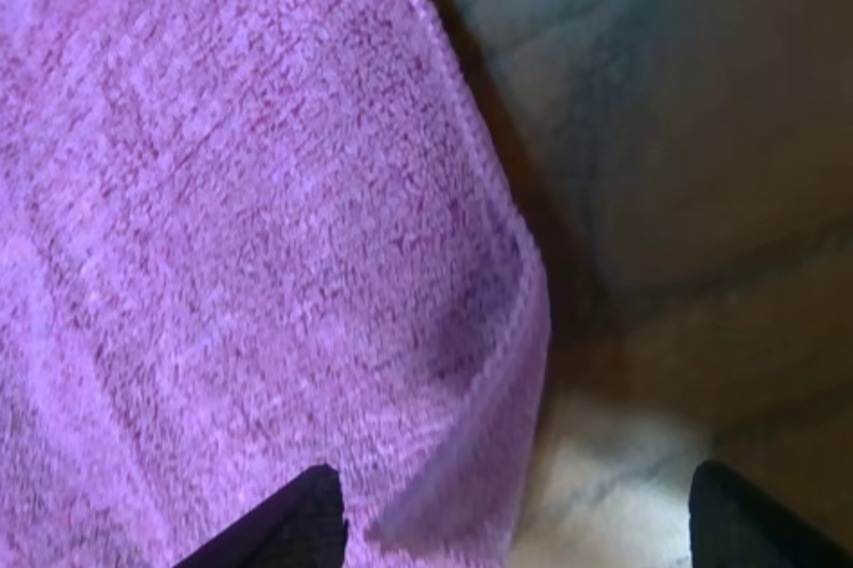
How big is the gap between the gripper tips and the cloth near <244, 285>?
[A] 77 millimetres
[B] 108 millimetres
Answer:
[A] 77 millimetres
